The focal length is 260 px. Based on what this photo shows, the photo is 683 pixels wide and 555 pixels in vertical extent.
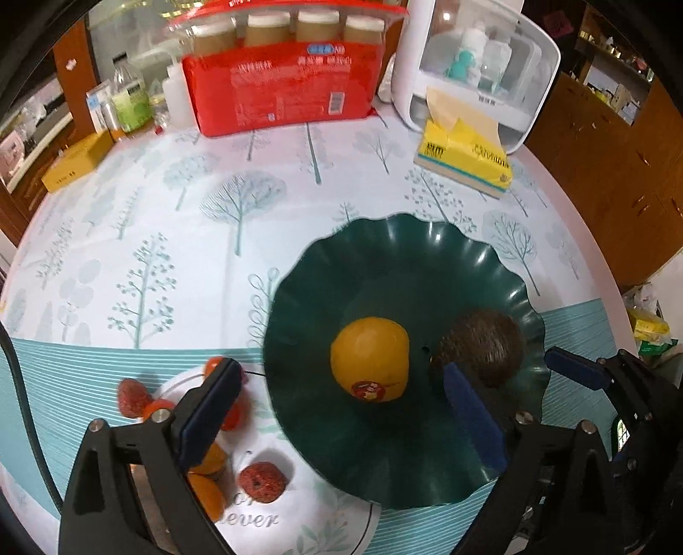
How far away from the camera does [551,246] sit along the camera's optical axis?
28.3cm

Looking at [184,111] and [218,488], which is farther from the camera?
[184,111]

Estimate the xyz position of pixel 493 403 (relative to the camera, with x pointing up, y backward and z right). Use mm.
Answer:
(-41, -76, 55)

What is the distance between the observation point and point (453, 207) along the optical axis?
0.288 meters

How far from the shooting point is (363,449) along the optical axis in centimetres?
15.3

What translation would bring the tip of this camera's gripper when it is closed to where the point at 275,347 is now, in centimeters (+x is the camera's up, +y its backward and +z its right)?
(-0.4, -3.7, -4.3)

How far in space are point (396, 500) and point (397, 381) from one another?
8.4 centimetres

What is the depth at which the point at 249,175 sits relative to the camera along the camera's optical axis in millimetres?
283

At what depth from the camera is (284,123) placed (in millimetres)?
339

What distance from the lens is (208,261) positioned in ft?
0.730

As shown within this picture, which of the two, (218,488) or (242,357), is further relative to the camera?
(242,357)

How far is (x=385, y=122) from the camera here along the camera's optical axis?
1.244 ft

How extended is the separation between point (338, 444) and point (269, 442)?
0.050m

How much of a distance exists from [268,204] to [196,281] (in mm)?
110

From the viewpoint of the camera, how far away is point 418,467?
149mm

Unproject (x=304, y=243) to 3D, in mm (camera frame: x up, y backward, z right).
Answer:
(43, -241, -33)

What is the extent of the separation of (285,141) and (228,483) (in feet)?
1.304

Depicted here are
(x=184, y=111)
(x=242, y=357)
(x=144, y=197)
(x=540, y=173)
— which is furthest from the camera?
(x=540, y=173)

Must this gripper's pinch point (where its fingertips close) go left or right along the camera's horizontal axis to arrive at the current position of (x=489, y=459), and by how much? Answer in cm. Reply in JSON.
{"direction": "right", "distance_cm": 4.9}

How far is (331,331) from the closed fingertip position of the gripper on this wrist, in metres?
0.067

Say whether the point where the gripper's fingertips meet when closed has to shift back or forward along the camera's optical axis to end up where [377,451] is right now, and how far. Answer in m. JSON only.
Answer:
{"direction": "forward", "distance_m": 0.024}

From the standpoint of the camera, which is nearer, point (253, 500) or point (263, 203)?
point (253, 500)

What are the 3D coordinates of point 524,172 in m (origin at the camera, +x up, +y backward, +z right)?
(0.223, -0.372, 0.352)

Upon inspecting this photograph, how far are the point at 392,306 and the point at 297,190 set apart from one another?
6.53 inches

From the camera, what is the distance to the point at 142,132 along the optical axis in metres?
0.339

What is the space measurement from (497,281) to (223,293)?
0.251 m

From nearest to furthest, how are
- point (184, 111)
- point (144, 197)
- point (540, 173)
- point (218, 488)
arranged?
point (218, 488) < point (144, 197) < point (184, 111) < point (540, 173)
